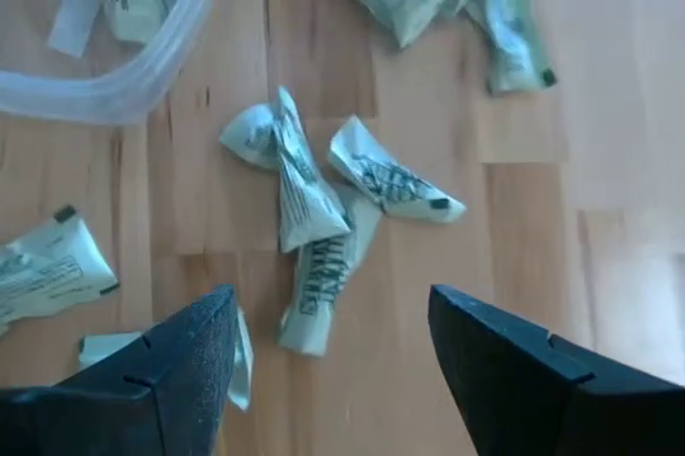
After a horizontal flip of the picture, would the pale green-and-white Stevia packet near <331, 257> sit further to the right or left than the pale green packet near <519, 74>?
=> Right
Which side of the frame, right or left, would you cut away to lose the pale green packet near <519, 74> while keeping the pale green-and-white Stevia packet near <331, 257>?
=> Right
